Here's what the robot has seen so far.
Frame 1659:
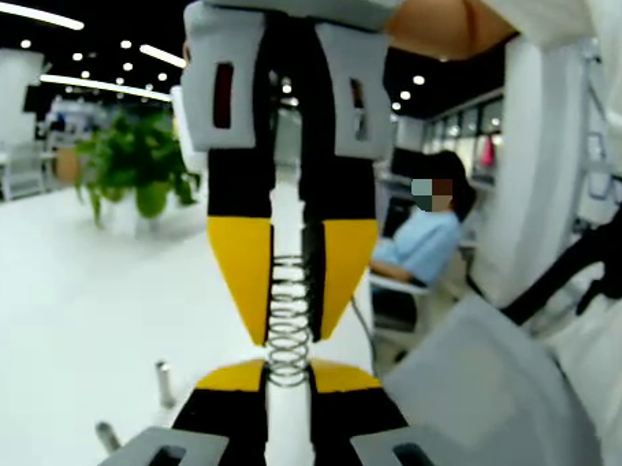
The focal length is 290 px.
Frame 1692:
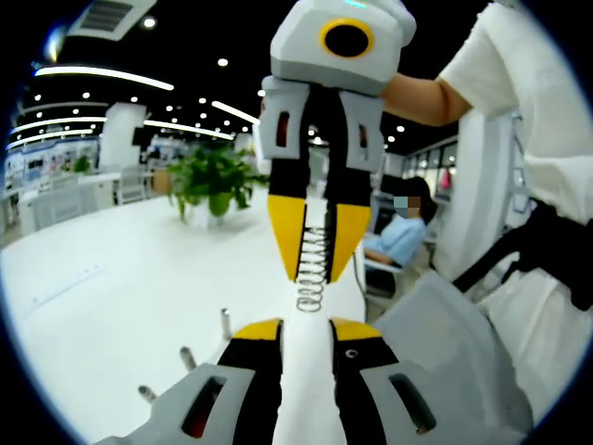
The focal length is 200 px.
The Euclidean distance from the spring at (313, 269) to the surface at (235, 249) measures 19.0 inches.
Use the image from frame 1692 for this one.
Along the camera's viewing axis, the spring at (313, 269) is 4.3 inches out.
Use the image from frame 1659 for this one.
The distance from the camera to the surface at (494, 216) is 91.3 inches.
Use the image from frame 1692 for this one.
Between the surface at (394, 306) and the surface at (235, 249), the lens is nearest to the surface at (394, 306).
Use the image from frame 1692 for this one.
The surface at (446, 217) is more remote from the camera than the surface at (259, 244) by 63.1 inches.
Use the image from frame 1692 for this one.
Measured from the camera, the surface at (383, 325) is 11.3 inches away.
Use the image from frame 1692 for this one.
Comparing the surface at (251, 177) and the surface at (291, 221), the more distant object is the surface at (251, 177).
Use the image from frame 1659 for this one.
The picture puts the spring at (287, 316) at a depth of 4.0 inches.
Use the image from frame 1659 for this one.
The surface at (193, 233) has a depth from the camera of 27.7 inches.
